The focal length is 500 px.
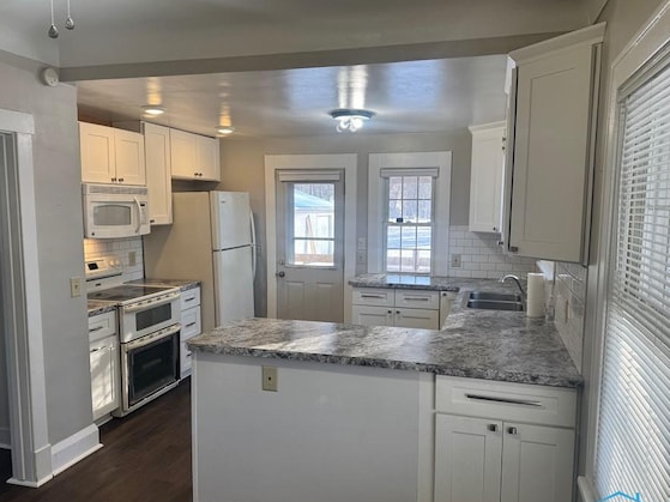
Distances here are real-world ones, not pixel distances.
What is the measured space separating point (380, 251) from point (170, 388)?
2.30 meters

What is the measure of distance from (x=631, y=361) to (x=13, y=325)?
280 cm

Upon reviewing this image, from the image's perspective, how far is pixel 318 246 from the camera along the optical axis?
5.16 metres

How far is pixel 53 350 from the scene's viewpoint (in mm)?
2803

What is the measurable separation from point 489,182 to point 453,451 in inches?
105

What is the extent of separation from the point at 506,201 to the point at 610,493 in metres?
1.23

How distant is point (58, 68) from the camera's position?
110 inches

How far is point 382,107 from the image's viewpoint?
3.42 metres

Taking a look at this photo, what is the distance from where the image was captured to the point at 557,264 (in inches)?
109

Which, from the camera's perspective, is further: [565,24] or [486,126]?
[486,126]

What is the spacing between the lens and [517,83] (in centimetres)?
211

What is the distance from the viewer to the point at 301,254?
17.1ft

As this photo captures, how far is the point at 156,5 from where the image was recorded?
2205 mm

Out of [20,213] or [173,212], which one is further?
[173,212]

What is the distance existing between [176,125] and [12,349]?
2360 mm

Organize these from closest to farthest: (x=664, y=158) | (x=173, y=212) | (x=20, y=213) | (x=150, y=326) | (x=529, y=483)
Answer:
1. (x=664, y=158)
2. (x=529, y=483)
3. (x=20, y=213)
4. (x=150, y=326)
5. (x=173, y=212)

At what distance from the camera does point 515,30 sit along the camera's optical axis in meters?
2.16

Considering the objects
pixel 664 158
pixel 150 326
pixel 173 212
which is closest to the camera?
pixel 664 158

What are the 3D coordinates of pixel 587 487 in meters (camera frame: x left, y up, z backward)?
(-0.90, -0.84, -1.74)

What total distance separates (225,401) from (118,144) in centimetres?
239

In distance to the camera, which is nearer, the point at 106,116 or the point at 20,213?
the point at 20,213

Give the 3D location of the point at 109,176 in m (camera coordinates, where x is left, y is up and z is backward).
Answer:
(1.67, 0.55, -3.71)

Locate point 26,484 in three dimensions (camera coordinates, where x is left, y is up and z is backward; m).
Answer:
(1.67, -1.27, -2.68)
